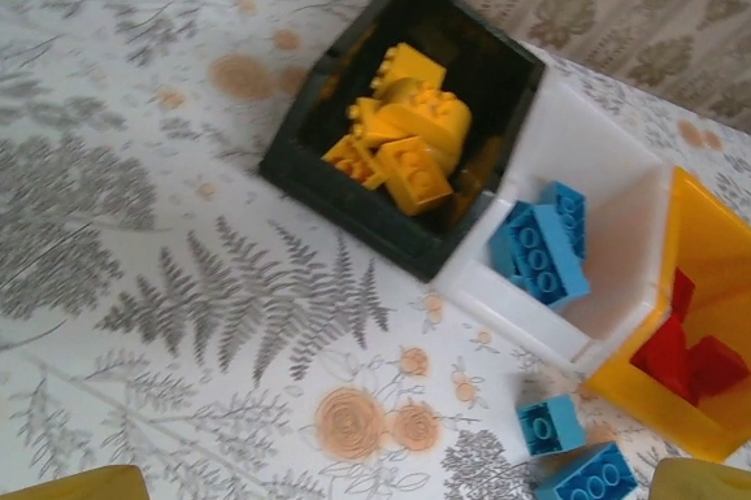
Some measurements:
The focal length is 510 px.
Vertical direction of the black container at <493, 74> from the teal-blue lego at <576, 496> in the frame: up
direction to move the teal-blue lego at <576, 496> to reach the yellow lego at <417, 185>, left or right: left
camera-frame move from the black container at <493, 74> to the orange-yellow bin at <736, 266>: 20.8 cm right, 13.7 cm down and 4.3 cm forward
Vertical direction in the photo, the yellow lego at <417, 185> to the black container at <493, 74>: up.
